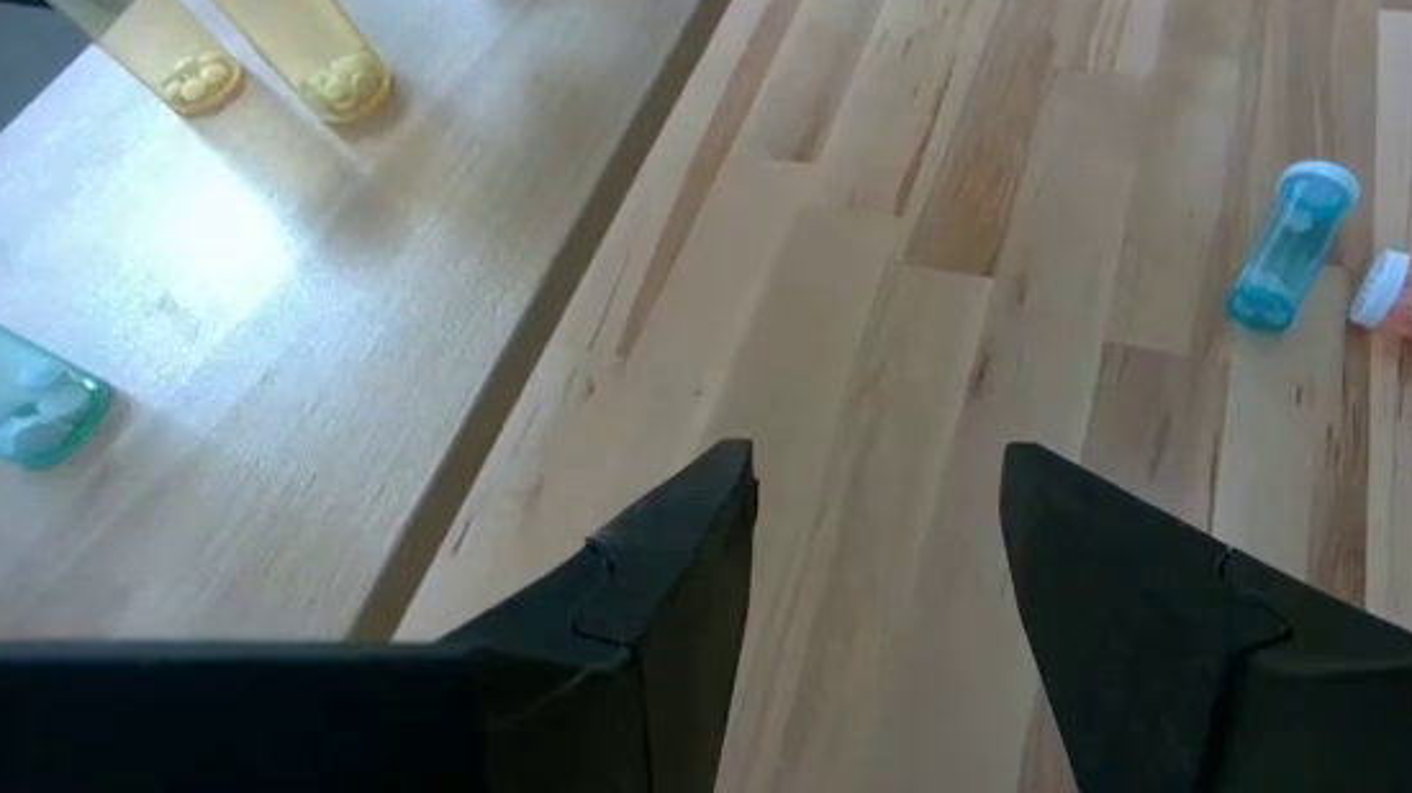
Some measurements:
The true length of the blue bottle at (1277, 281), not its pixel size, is 7 cm.
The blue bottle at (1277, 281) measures 2 cm across.
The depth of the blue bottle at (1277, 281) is 29 cm.
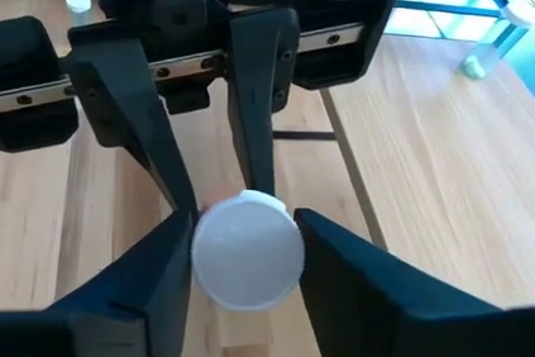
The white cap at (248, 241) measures 3 cm across.
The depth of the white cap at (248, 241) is 10 cm.
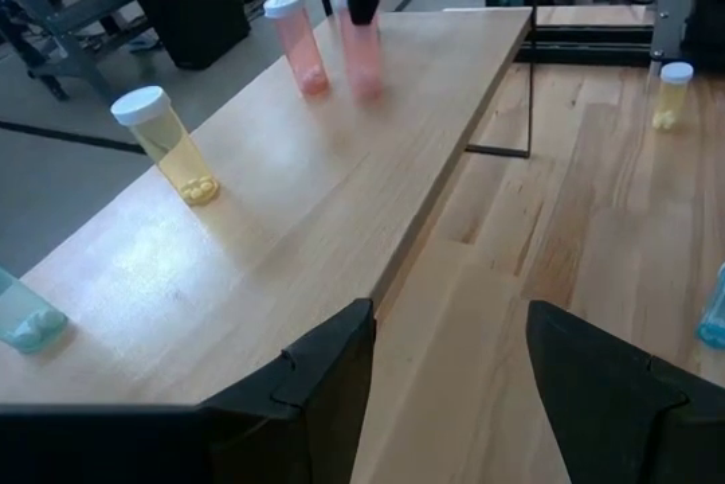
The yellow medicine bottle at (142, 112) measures 2 cm across.
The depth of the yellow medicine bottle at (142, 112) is 21 cm.
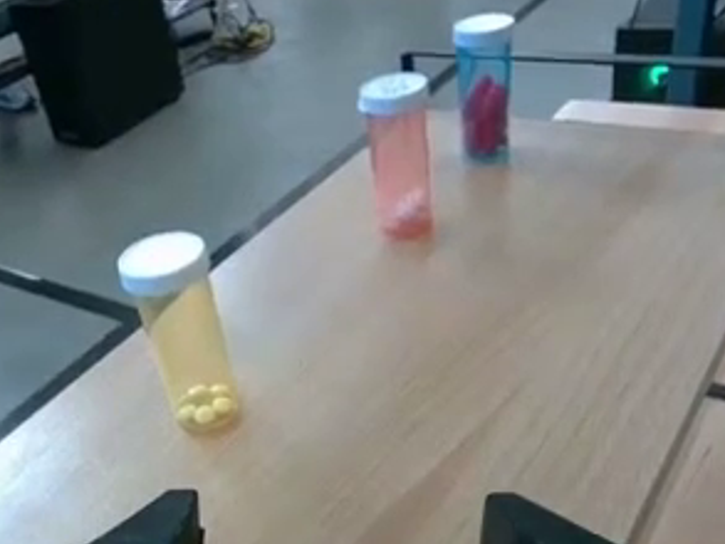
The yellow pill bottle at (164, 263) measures 2 cm across.
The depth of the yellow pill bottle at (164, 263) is 23 cm.
